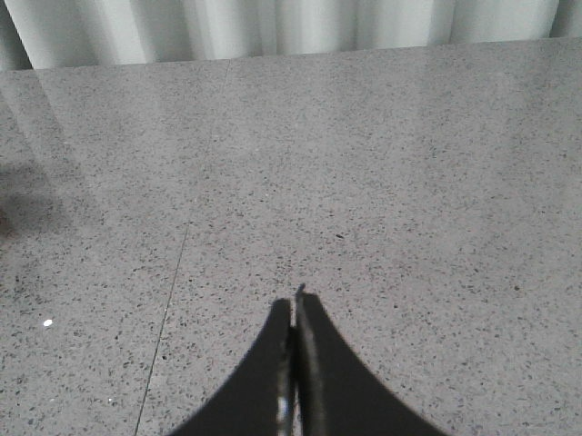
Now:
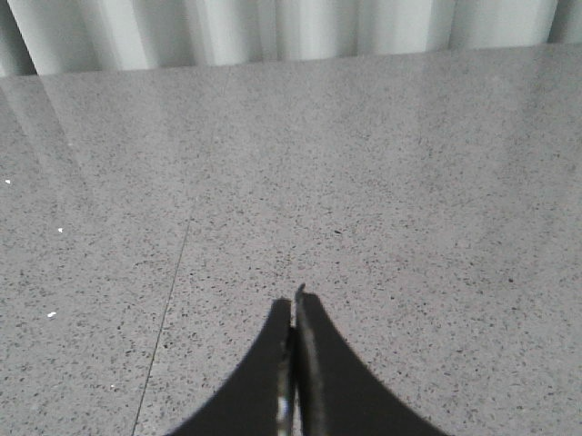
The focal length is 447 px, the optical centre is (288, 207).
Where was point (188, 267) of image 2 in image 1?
[187, 273]
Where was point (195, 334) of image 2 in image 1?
[194, 345]
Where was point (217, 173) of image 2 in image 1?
[216, 174]
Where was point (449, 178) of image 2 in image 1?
[453, 179]
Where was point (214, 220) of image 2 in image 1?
[213, 223]
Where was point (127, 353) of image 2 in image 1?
[125, 365]
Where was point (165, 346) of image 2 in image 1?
[164, 357]
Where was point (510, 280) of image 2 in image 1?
[516, 288]
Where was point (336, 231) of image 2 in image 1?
[338, 235]
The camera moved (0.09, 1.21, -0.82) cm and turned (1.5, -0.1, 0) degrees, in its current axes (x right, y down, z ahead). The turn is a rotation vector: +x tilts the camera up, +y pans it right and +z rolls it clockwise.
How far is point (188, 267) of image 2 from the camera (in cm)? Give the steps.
In image 1: (187, 273)
Lens distortion: small
Without the rotation = (187, 273) rotated by (-1.5, 0.1, 0) degrees = (187, 285)
Parallax in y = 285 - 267 = 18 px
Pixels from centre = 285 - 207 = 78 px
Depth = (focal length * move down - pixels from centre * move ahead) / parallax = (447 * 1.21 - 78 * (-0.82)) / 18 = (540.87 - (-63.96)) / 18 = 604.83 / 18 = 33.6 cm
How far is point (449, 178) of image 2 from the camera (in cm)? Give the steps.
In image 1: (453, 179)
Lens distortion: small
Without the rotation = (453, 179) rotated by (-1.5, 0.1, 0) degrees = (454, 191)
Parallax in y = 191 - 178 = 13 px
Pixels from centre = 191 - 207 = -16 px
Depth = (focal length * move down - pixels from centre * move ahead) / parallax = (447 * 1.21 - (-16) * (-0.82)) / 13 = (540.87 - 13.12) / 13 = 527.75 / 13 = 40.6 cm
